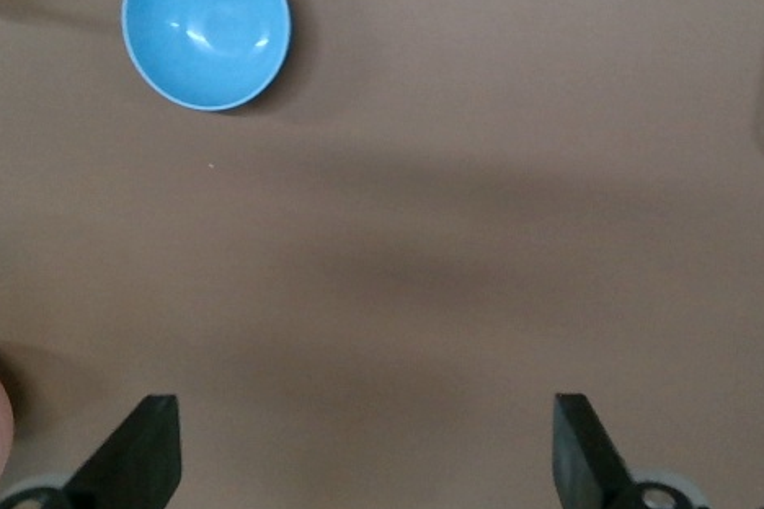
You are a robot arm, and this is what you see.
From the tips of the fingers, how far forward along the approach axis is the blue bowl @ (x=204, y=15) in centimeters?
Roughly 37.3 cm.
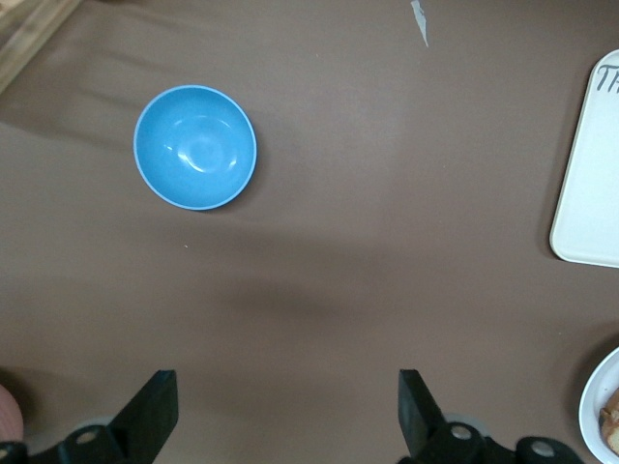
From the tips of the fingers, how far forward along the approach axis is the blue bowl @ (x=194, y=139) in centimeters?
Roughly 29.4 cm.
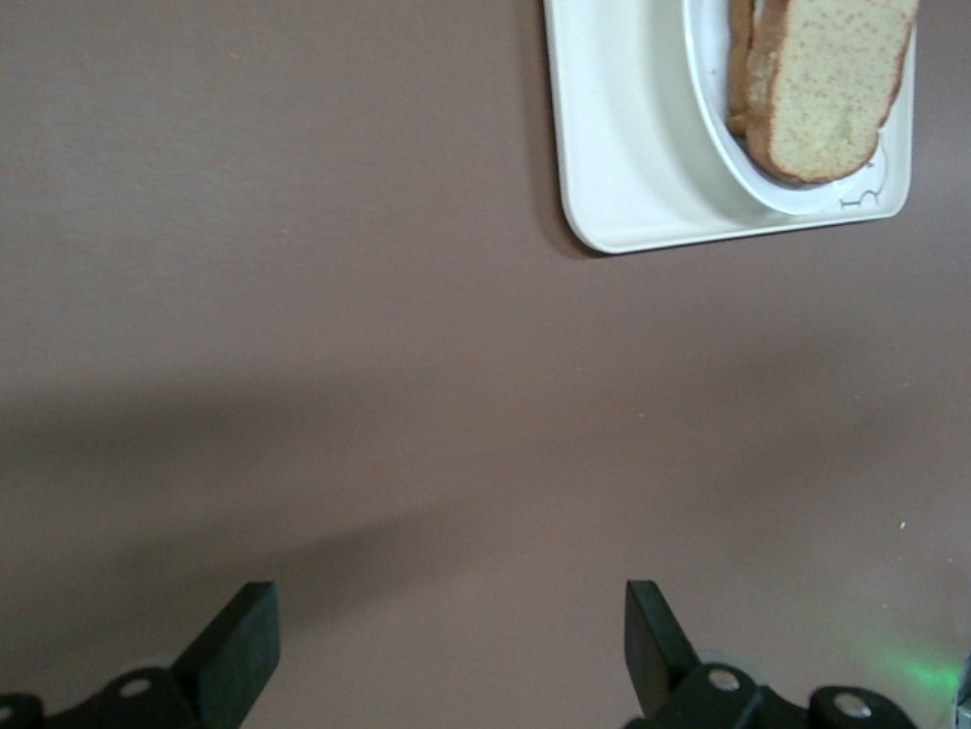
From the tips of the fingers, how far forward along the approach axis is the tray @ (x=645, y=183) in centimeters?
Roughly 20.5 cm.
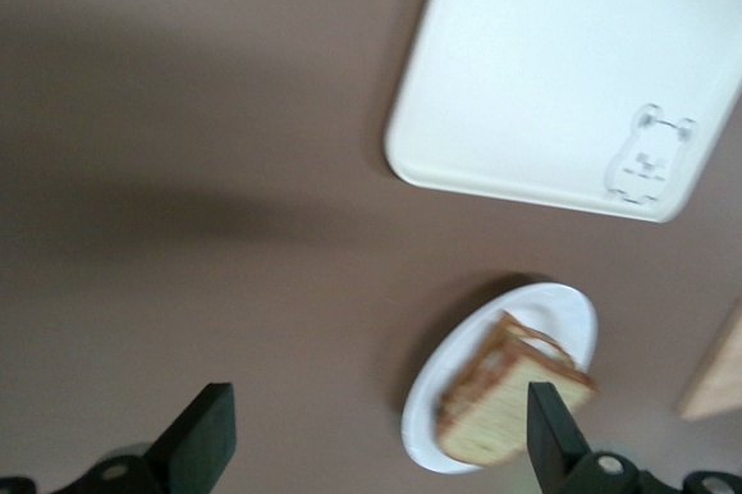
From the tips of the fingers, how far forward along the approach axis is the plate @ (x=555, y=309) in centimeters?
Roughly 31.8 cm.
